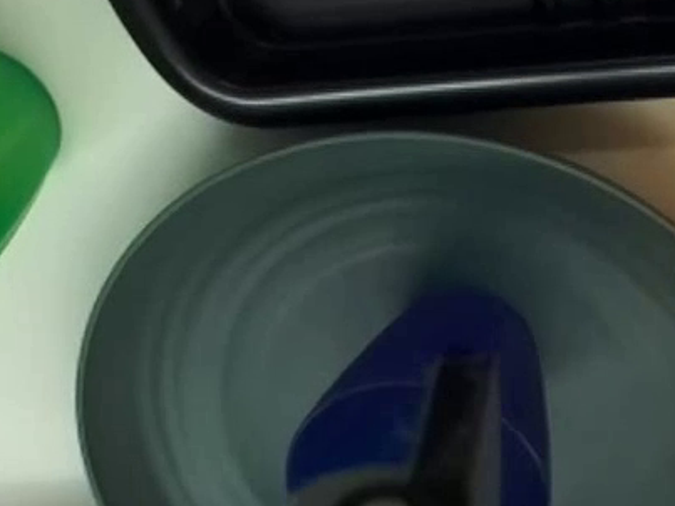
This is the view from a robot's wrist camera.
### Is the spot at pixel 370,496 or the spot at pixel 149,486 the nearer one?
spot at pixel 370,496

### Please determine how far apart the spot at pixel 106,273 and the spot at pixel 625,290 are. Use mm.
186

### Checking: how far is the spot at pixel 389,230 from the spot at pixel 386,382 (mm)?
82

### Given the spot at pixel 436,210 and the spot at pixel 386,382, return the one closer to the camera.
spot at pixel 386,382

